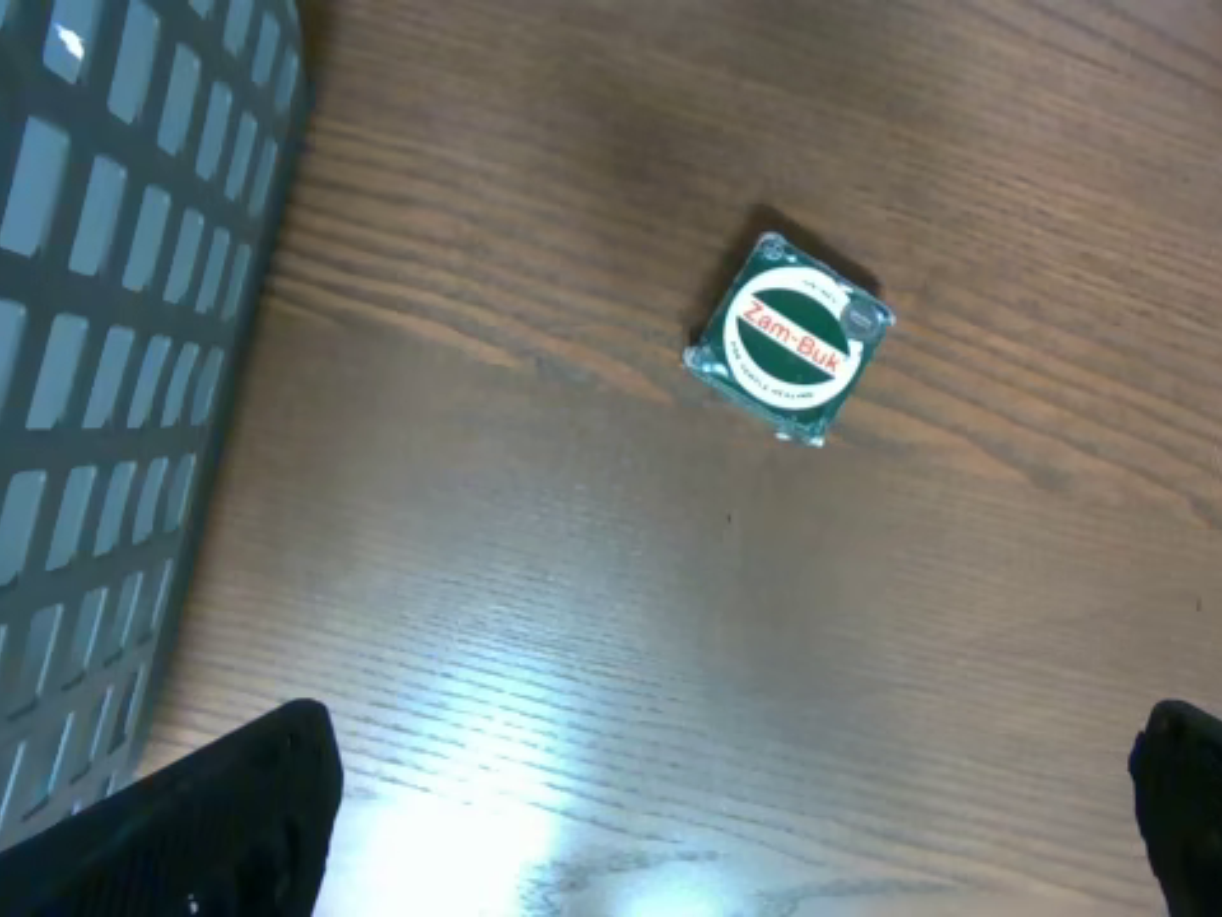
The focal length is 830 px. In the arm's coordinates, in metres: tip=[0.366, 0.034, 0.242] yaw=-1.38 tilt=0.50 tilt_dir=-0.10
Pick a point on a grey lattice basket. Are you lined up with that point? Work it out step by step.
Grey lattice basket: pixel (103, 110)
Going straight down, the gripper lands at: (633, 551)
Error right in the image ~ -0.120 m
Error up in the image ~ 0.110 m
Image right, in the arm's axes = (cos(yaw), sin(yaw)) = (cos(-1.38), sin(-1.38)) = (0.190, -0.982)
Image up, in the arm's axes = (-sin(yaw), cos(yaw)) = (0.982, 0.190)
Move = error right * image right + error up * image up = -0.120 * (0.190, -0.982) + 0.110 * (0.982, 0.190) = (0.085, 0.139) m
Target = tip + move = (0.366, 0.034) + (0.085, 0.139) = (0.451, 0.173) m
Distance to move = sqrt(0.085**2 + 0.139**2) = 0.163 m
Lined up (within 0.02 m)? 0.163 >= 0.02, so no
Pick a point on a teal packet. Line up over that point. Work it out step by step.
Teal packet: pixel (782, 352)
Going straight down, the gripper lands at: (633, 551)
Error right in the image ~ 0.056 m
Error up in the image ~ 0.080 m
Image right, in the arm's axes = (cos(yaw), sin(yaw)) = (cos(-1.38), sin(-1.38)) = (0.190, -0.982)
Image up, in the arm's axes = (-sin(yaw), cos(yaw)) = (0.982, 0.190)
Move = error right * image right + error up * image up = 0.056 * (0.190, -0.982) + 0.080 * (0.982, 0.190) = (0.089, -0.040) m
Target = tip + move = (0.366, 0.034) + (0.089, -0.040) = (0.455, -0.006) m
Distance to move = sqrt(0.089**2 + (-0.040)**2) = 0.098 m
Already lined up (within 0.02 m)? 0.098 >= 0.02, so no
